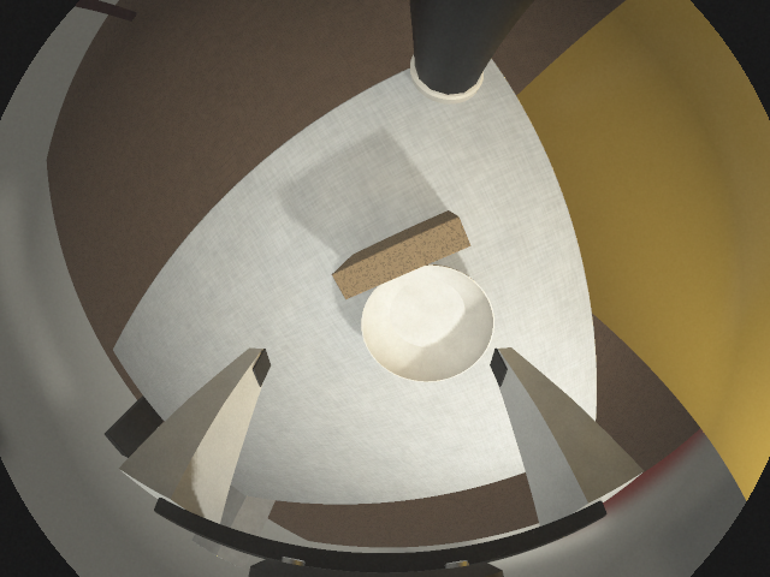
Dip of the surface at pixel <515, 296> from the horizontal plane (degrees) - 0 deg
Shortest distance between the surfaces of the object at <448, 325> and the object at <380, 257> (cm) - 0.5 centimeters
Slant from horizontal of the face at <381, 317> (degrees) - 42 deg
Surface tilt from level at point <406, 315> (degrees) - 0 deg
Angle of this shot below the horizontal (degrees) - 68 deg
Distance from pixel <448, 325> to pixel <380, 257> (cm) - 16.7 centimeters
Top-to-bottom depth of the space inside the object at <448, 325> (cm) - 4.4 centimeters
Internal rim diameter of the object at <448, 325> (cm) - 16.6 centimeters
